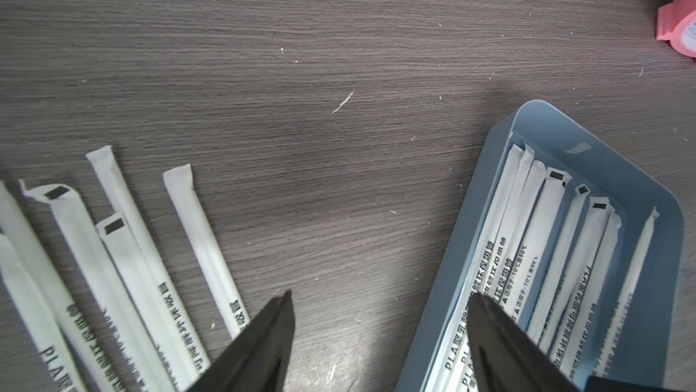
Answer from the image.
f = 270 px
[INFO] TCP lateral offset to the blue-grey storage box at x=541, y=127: right 13.7 cm
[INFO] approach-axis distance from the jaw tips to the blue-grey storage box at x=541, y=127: 14.8 cm
